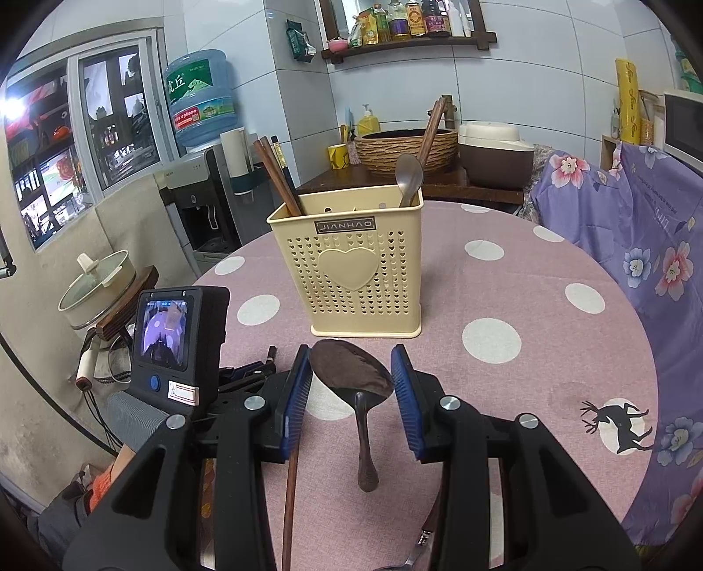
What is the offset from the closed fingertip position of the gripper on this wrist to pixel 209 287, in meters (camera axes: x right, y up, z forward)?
(-0.091, 0.034, 0.024)

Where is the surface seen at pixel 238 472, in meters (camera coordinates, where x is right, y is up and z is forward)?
(-0.027, -0.046, 0.049)

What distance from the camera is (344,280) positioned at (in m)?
0.264

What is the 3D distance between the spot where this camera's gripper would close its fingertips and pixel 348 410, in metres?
0.135

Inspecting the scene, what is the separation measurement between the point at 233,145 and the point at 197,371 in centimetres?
85.1

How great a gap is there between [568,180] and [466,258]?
502mm

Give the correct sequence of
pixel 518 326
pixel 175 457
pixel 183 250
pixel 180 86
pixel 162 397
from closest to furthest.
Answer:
pixel 175 457, pixel 162 397, pixel 518 326, pixel 180 86, pixel 183 250

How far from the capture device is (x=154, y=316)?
0.153m

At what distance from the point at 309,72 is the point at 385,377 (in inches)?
48.82

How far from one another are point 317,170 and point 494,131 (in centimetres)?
74.0

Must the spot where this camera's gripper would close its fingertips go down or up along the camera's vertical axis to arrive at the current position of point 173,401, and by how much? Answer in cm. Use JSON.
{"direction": "down", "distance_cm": 3.2}

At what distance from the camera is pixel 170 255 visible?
974mm

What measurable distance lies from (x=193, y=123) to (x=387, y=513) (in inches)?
43.81

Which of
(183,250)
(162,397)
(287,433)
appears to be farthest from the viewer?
(183,250)

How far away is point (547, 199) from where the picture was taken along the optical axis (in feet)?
1.922

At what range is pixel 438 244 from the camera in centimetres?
45.5

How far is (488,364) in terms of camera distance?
24.6 cm

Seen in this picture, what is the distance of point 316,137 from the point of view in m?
1.031

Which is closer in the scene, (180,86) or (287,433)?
(287,433)

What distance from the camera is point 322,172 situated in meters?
1.111

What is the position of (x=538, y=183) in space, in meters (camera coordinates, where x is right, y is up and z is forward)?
(0.544, 0.291, 0.610)

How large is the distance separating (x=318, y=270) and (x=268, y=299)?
17.3cm

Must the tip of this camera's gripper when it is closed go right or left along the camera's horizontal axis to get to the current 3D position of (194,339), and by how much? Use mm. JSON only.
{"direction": "left", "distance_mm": 93}

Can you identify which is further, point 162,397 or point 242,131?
point 242,131

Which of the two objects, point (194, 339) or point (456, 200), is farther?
point (456, 200)

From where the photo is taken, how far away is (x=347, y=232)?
230mm

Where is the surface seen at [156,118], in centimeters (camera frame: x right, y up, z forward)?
(-84.5, 71.4, 76.9)
